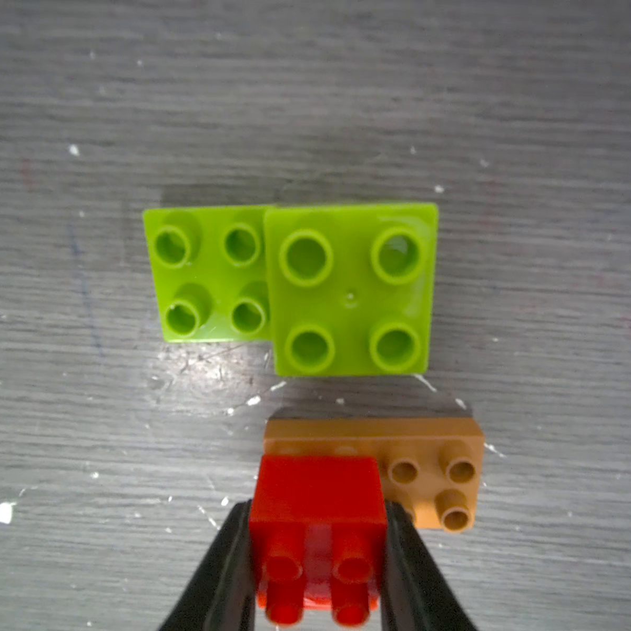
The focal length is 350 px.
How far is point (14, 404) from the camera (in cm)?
10.9
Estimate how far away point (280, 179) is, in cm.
8.6
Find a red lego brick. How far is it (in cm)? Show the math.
Pixel: (316, 522)
Edges: (251, 540), (384, 541)
Apparent span = √((384 - 251)² + (541 - 540)²) = 133 px
Actual span ≈ 3.0 cm
Distance = focal length · actual span / apparent span = 350 · 3.0 / 133 = 7.9 cm
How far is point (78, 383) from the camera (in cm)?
10.6
